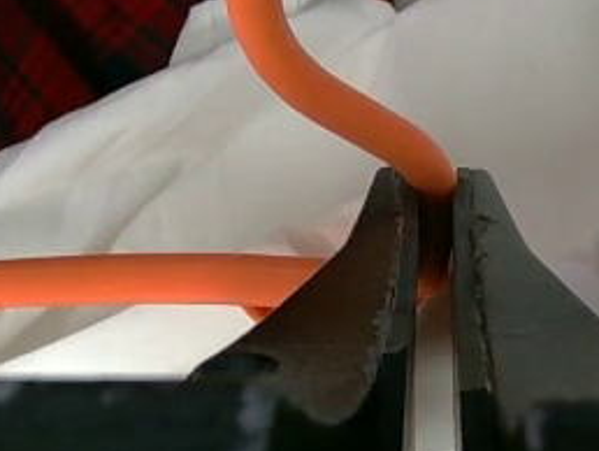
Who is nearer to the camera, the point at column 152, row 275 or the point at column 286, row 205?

point at column 152, row 275

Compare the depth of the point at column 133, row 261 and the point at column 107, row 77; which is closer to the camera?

point at column 133, row 261

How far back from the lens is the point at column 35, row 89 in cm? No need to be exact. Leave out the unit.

28

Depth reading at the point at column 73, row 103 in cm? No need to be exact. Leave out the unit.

29

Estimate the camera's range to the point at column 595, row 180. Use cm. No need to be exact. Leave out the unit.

26

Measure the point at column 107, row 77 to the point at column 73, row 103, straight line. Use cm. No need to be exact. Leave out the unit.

2

